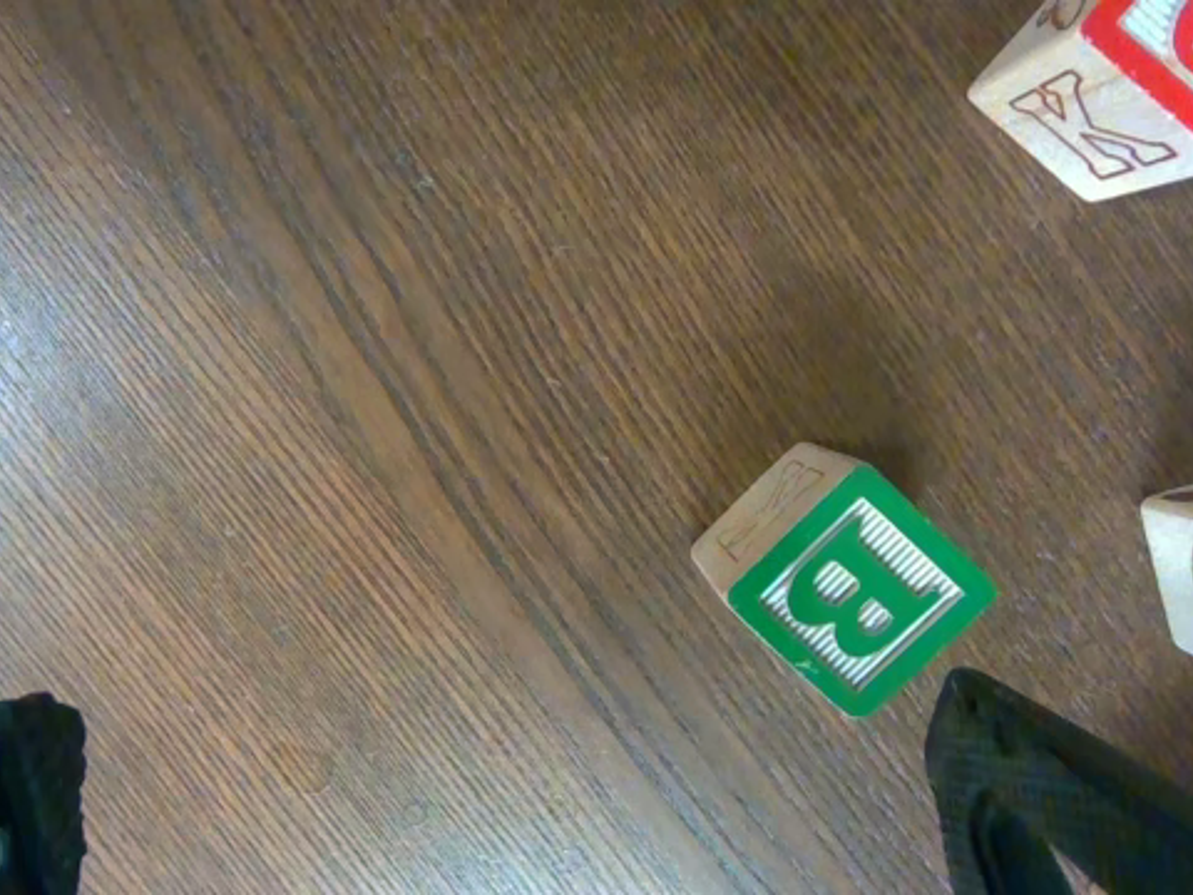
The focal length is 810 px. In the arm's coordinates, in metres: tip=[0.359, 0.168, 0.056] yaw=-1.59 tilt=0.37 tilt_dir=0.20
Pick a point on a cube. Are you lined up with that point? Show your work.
Cube: pixel (831, 568)
Going straight down, the gripper lands at: (504, 592)
Gap right in the image: about 0.051 m
Gap up in the image: about 0.013 m
Image right, in the arm's axes = (cos(yaw), sin(yaw)) = (cos(-1.59), sin(-1.59)) = (-0.019, -1.000)
Image up, in the arm's axes = (-sin(yaw), cos(yaw)) = (1.000, -0.019)
Move = gap right * image right + gap up * image up = 0.051 * (-0.019, -1.000) + 0.013 * (1.000, -0.019) = (0.012, -0.051) m
Goal = tip + move = (0.359, 0.168) + (0.012, -0.051) = (0.371, 0.117) m
Length of the move = sqrt(0.012^2 + (-0.051)^2) = 0.052 m
Lined up (within 0.02 m)? 0.052 >= 0.02, so no
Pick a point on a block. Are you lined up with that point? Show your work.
Block: pixel (1129, 85)
Going straight down, the gripper lands at: (504, 592)
Gap right in the image: about 0.087 m
Gap up in the image: about 0.083 m
Image right, in the arm's axes = (cos(yaw), sin(yaw)) = (cos(-1.59), sin(-1.59)) = (-0.019, -1.000)
Image up, in the arm's axes = (-sin(yaw), cos(yaw)) = (1.000, -0.019)
Move = gap right * image right + gap up * image up = 0.087 * (-0.019, -1.000) + 0.083 * (1.000, -0.019) = (0.081, -0.089) m
Goal = tip + move = (0.359, 0.168) + (0.081, -0.089) = (0.440, 0.079) m
Length of the move = sqrt(0.081^2 + (-0.089)^2) = 0.120 m
Lined up (within 0.02 m)? 0.120 >= 0.02, so no
